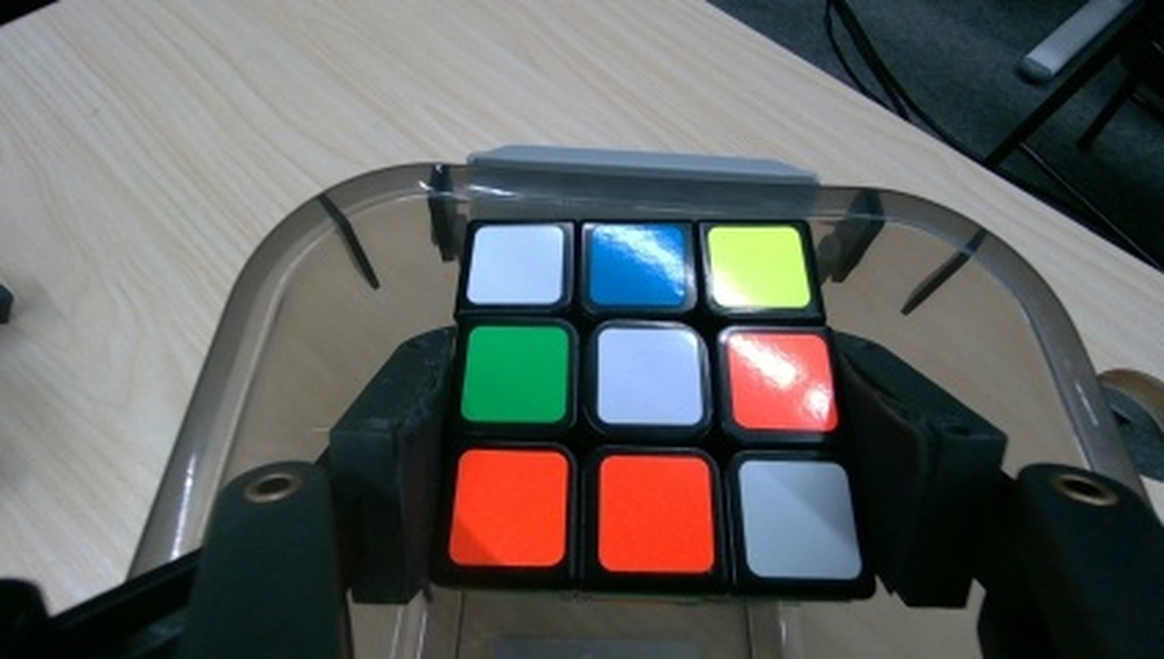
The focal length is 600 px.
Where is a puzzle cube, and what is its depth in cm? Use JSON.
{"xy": [652, 399], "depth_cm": 8.7}
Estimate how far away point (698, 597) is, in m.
0.08
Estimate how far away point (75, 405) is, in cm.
22.9
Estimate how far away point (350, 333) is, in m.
0.14
